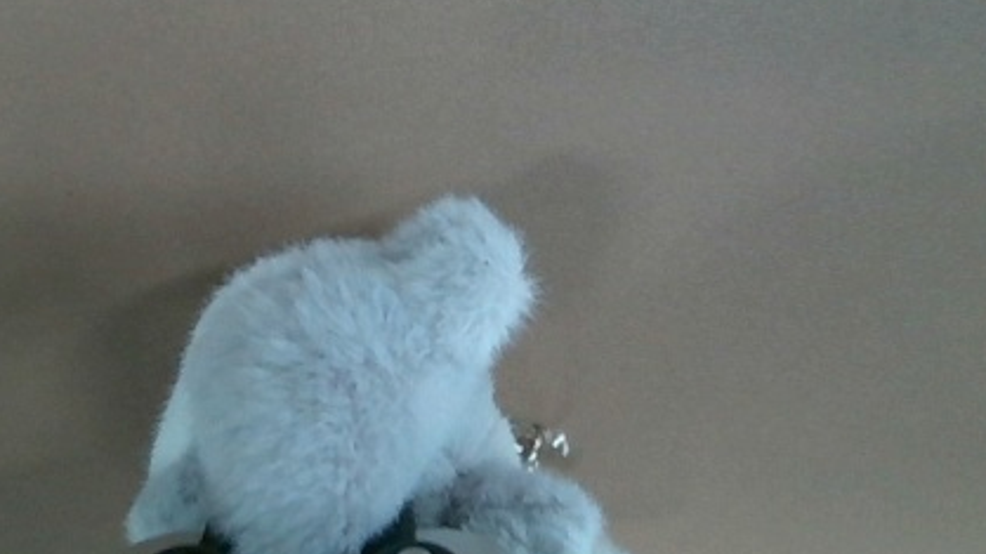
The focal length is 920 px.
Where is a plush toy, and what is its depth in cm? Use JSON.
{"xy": [331, 409], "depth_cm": 12.4}
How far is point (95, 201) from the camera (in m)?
0.205
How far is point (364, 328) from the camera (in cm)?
13.4
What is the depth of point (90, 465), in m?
0.212
